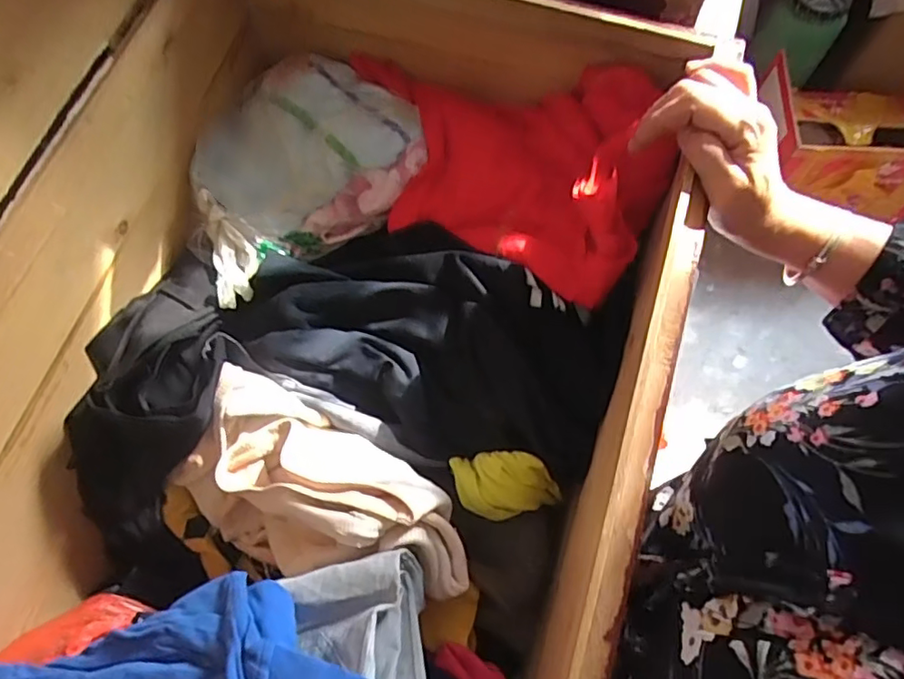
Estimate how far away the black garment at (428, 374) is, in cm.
51.3
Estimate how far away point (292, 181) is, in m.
0.508
